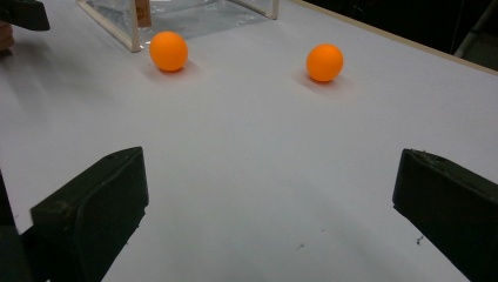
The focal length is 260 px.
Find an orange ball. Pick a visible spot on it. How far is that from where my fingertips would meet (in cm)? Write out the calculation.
Where the fingertips would meet: pixel (268, 155), depth ~ 11.2 cm
Orange ball: pixel (168, 49), depth ~ 25.8 cm
Forward = object depth - fingertip depth = 25.8 - 11.2 = 14.6 cm
Right of the fingertips ~ -9.0 cm
Down from the fingertips ~ -9.8 cm
Total distance = sqrt(forward**2 + right**2 + down**2) = sqrt(14.6**2 + (-9.0)**2 + (-9.8)**2) = 19.8 cm
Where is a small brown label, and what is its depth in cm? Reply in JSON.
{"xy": [143, 20], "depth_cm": 29.8}
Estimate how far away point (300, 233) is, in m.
0.16
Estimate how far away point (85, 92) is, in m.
0.24
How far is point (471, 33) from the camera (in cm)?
124.4
